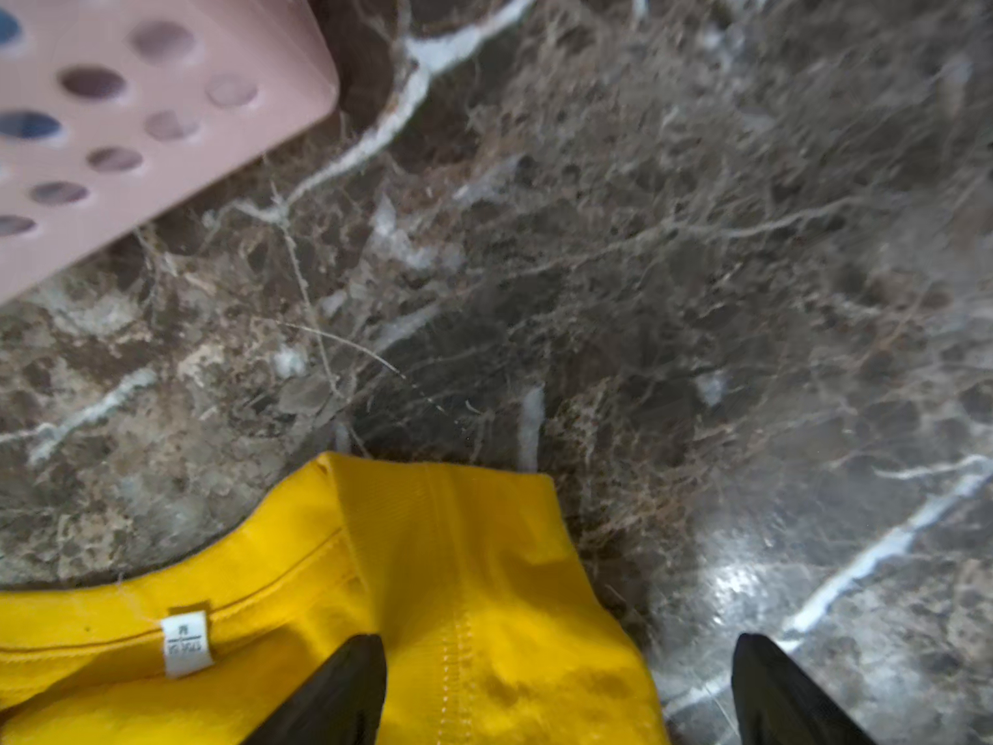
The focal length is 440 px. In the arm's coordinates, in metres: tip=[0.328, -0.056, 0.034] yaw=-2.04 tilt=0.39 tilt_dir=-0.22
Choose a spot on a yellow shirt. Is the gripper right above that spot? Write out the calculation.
Yellow shirt: at (521, 685)
Where the gripper would land: (556, 635)
Error right in the image ≈ -0.008 m
Error up in the image ≈ -0.012 m
Image right, in the arm's axes = (cos(yaw), sin(yaw)) = (cos(-2.04), sin(-2.04)) = (-0.452, -0.892)
Image up, in the arm's axes = (-sin(yaw), cos(yaw)) = (0.892, -0.452)
Move = error right × image right + error up × image up = -0.008 × (-0.452, -0.892) + (-0.012) × (0.892, -0.452) = (-0.007, 0.013) m
New position = tip + move = (0.328, -0.056) + (-0.007, 0.013) = (0.321, -0.043) m
Length of the move = √((-0.007)² + 0.013²) = 0.015 m
Lined up (within 0.02 m)? 0.015 < 0.02, so yes
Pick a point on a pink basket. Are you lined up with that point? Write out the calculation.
Pink basket: at (99, 104)
Where the gripper would land: (556, 635)
Error right in the image ≈ -0.073 m
Error up in the image ≈ 0.098 m
Image right, in the arm's axes = (cos(yaw), sin(yaw)) = (cos(-2.04), sin(-2.04)) = (-0.452, -0.892)
Image up, in the arm's axes = (-sin(yaw), cos(yaw)) = (0.892, -0.452)
Move = error right × image right + error up × image up = -0.073 × (-0.452, -0.892) + 0.098 × (0.892, -0.452) = (0.120, 0.021) m
New position = tip + move = (0.328, -0.056) + (0.120, 0.021) = (0.448, -0.035) m
Length of the move = √(0.120² + 0.021²) = 0.122 m
Lined up (within 0.02 m)? 0.122 ≥ 0.02, so no
